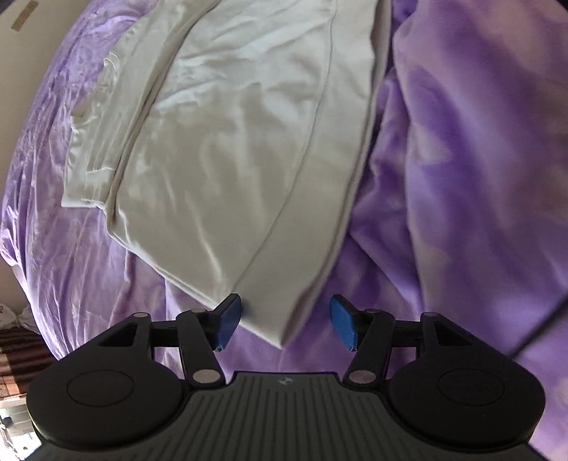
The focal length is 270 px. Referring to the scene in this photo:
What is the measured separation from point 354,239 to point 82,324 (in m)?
0.412

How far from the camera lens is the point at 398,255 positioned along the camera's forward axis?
14.1 centimetres

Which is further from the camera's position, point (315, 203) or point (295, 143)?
point (295, 143)

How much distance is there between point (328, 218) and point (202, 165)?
0.147 m

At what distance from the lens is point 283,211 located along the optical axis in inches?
7.25

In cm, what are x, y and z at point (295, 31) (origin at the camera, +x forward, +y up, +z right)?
(21.3, 21.4, 1.1)

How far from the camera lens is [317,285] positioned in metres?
0.156

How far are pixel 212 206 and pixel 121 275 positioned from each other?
0.173 metres

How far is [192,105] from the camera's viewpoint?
11.19 inches

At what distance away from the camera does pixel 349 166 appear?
16.4 cm

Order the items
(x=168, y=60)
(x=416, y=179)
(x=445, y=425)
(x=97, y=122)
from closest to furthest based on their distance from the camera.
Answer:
(x=445, y=425)
(x=416, y=179)
(x=168, y=60)
(x=97, y=122)

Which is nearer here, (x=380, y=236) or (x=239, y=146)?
(x=380, y=236)

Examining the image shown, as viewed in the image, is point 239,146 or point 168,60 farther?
point 168,60

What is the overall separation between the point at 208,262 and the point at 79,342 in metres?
0.324

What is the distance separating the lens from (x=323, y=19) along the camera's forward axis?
7.34 inches

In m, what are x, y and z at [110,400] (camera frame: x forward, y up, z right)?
(0.043, -0.039, -0.041)

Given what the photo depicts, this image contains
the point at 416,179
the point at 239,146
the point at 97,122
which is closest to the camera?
the point at 416,179

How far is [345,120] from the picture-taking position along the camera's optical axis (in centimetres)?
17.3

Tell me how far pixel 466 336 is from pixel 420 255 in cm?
5.5

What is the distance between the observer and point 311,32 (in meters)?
0.199

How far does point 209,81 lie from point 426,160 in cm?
27.8

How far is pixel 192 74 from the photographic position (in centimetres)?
29.5

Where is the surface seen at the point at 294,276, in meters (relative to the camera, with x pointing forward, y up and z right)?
(0.161, -0.024, 0.006)
